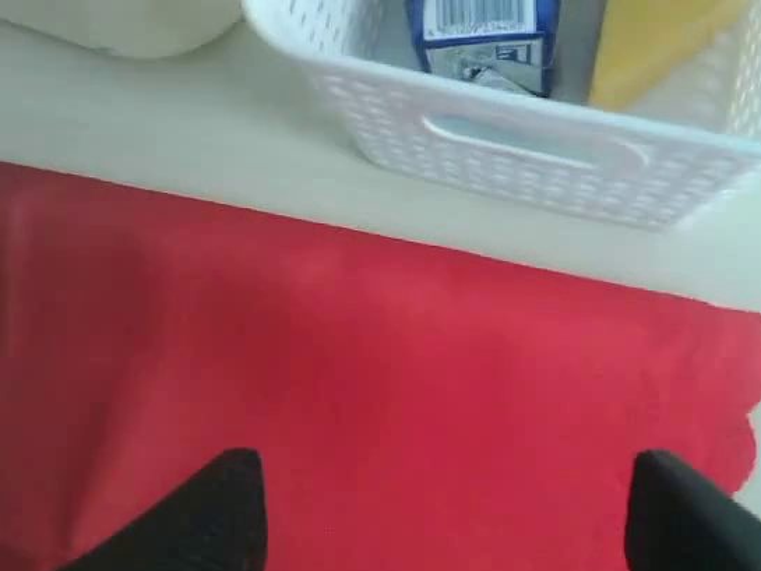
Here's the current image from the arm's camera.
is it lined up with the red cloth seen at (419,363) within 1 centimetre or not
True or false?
false

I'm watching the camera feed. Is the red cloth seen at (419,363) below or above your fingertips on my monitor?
The red cloth seen at (419,363) appears above the fingertips in the photo.

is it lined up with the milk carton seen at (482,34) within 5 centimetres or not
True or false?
false

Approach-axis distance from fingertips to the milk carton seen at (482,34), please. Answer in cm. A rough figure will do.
Along the gripper's pointing direction, the milk carton seen at (482,34) lies ahead of the fingertips by 12 centimetres.

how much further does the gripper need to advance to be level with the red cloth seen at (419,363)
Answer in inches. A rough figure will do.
The approach depth from the fingertips to the red cloth seen at (419,363) is about 4 inches.

